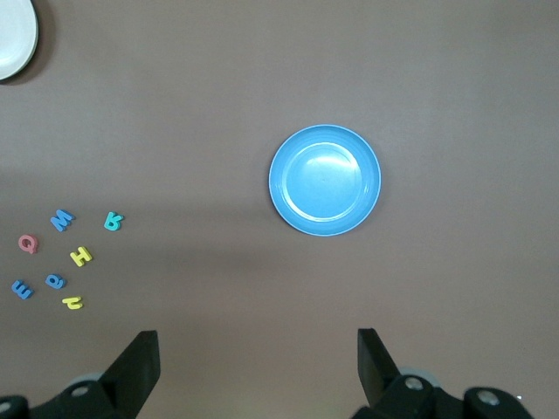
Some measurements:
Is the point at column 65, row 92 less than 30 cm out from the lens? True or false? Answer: false
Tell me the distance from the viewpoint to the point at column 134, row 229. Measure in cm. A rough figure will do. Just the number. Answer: 65
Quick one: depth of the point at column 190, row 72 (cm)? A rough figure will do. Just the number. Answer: 61
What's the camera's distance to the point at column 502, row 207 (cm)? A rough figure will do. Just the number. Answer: 61
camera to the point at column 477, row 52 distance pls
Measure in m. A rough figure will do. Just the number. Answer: 0.58
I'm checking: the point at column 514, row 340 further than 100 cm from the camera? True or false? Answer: false
